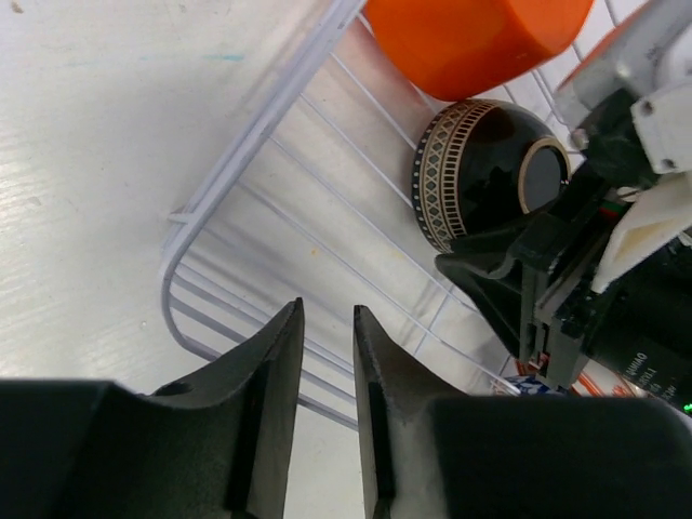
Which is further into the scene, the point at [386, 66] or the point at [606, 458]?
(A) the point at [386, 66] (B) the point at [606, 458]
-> A
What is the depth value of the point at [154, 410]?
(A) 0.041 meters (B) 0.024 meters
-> A
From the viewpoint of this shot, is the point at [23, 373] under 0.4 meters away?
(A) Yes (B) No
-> A
